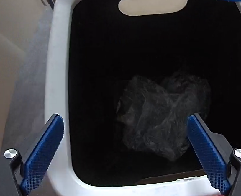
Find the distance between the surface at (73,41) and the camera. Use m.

0.157 meters

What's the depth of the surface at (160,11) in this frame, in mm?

173 millimeters

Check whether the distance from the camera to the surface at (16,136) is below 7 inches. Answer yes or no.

no

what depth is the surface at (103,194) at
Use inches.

4.4 inches

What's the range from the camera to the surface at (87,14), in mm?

166 millimeters

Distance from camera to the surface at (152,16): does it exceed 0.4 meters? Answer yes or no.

no

